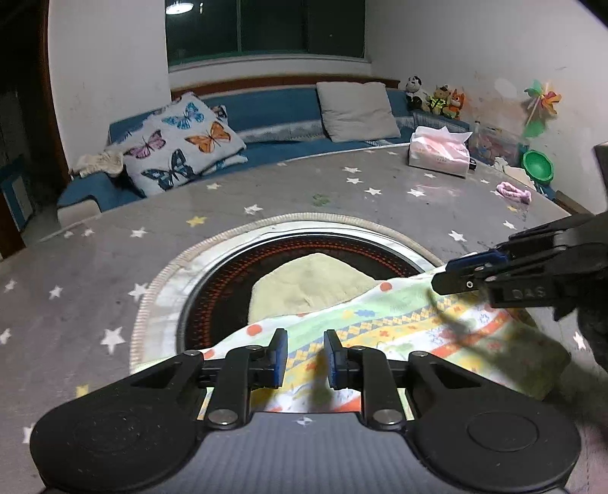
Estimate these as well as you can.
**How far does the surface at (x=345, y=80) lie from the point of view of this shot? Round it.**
2.2 m

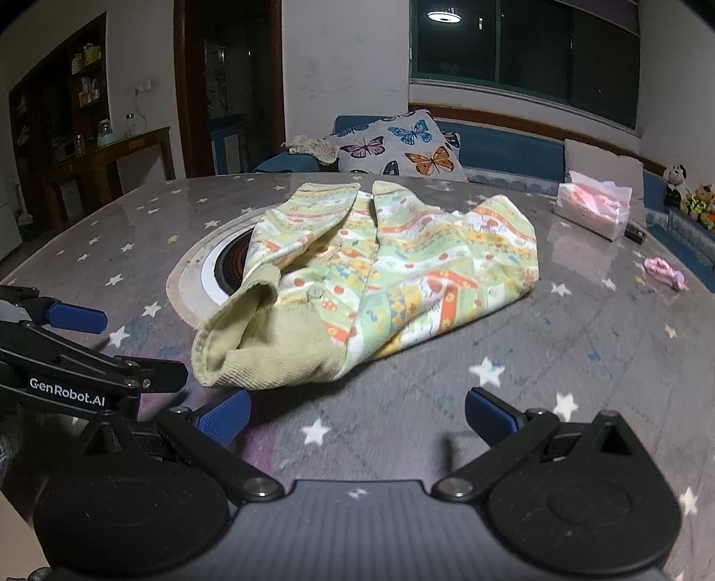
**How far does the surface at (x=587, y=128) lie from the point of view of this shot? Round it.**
1.9 m

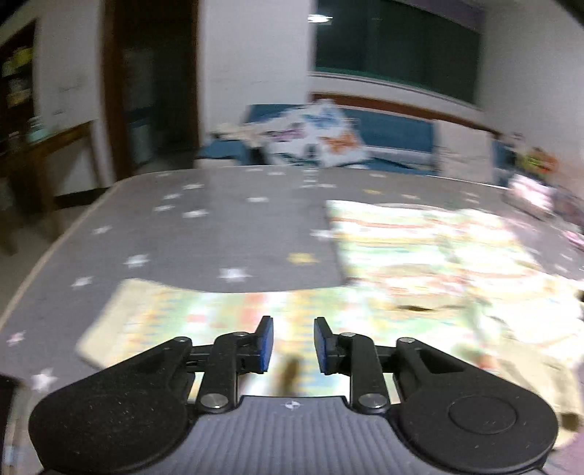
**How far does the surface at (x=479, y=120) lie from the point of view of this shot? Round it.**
2.3 m

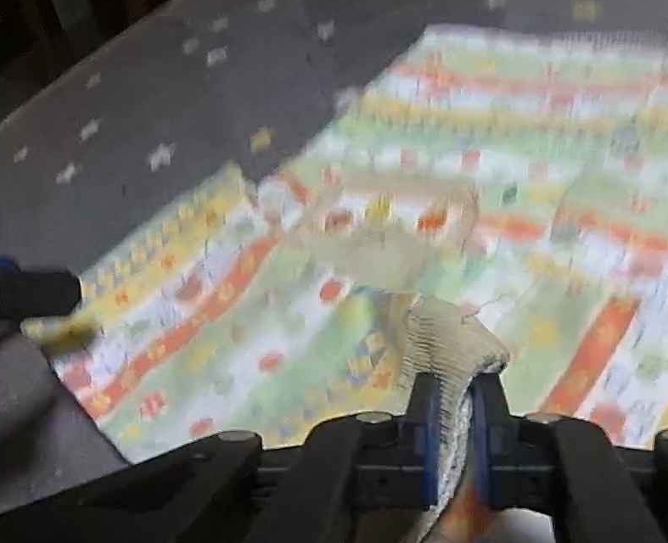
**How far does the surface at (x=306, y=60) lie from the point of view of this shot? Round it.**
0.5 m

